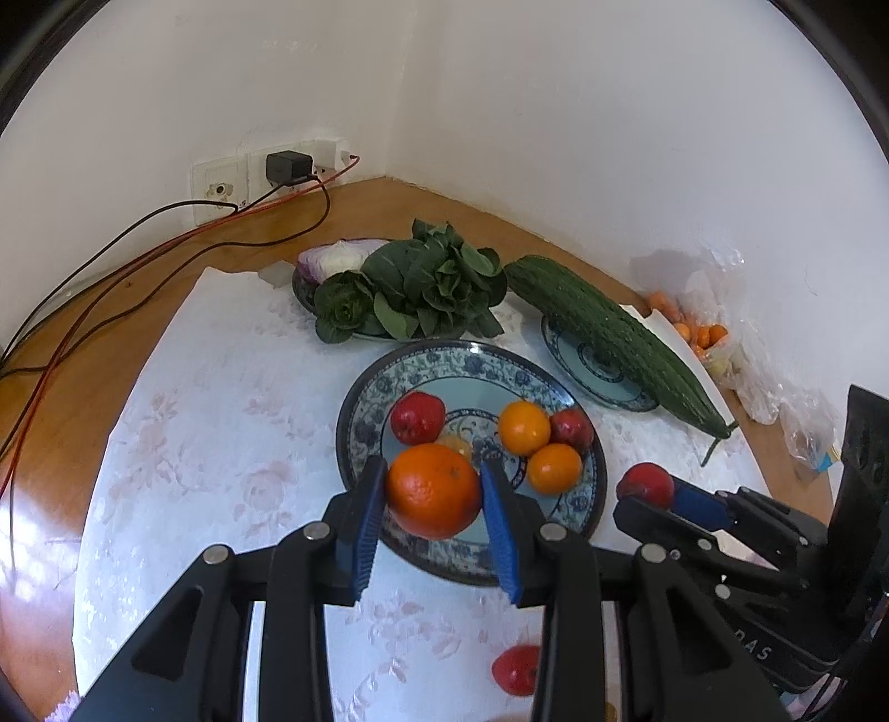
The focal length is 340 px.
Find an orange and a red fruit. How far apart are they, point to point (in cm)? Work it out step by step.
Orange: pixel (433, 490), depth ≈ 10.4 cm
Red fruit: pixel (418, 415), depth ≈ 18.9 cm
Difference in the image plane ≈ 1.7 cm
Depth difference = 18.9 - 10.4 = 8.5 cm
Straight-line distance = √(difference in the image plane² + depth difference²) = √(1.7² + 8.5²) = 8.7 cm
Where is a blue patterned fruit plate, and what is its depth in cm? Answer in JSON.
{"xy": [473, 377], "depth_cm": 25.5}
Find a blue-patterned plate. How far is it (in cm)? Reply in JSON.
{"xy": [597, 377], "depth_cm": 29.5}
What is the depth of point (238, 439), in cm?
18.5
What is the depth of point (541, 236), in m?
0.545
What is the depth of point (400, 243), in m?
0.238
